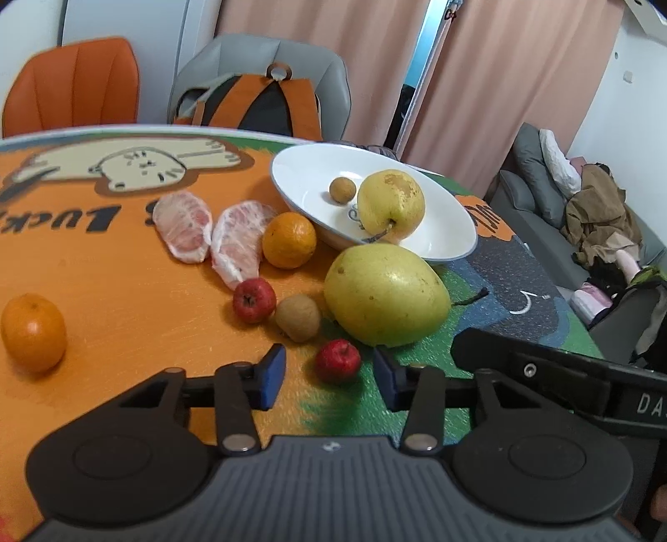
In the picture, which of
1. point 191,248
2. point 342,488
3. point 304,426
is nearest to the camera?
point 342,488

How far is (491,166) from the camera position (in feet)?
5.760

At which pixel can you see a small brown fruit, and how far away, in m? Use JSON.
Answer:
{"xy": [343, 189], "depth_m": 0.295}

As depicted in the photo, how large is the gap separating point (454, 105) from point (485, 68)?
1.018 feet

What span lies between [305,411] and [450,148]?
5.949 ft

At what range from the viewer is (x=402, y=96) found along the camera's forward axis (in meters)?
1.445

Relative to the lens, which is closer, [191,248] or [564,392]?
[564,392]

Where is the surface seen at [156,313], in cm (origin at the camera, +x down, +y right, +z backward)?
(2.1, -10.5, -16.6)

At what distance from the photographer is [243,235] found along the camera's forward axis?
0.213 metres

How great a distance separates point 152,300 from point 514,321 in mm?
300

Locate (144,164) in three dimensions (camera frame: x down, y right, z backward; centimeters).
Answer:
(-12.9, -21.1, -28.7)

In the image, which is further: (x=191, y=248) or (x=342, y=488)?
(x=191, y=248)

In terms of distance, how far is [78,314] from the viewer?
14.4cm

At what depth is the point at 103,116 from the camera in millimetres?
650

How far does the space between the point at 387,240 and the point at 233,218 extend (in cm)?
11.9

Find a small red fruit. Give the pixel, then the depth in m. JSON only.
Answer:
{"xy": [338, 361], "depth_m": 0.158}

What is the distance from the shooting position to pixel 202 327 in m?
0.170

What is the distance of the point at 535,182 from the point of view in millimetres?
1613

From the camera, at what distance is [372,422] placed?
15.5 centimetres
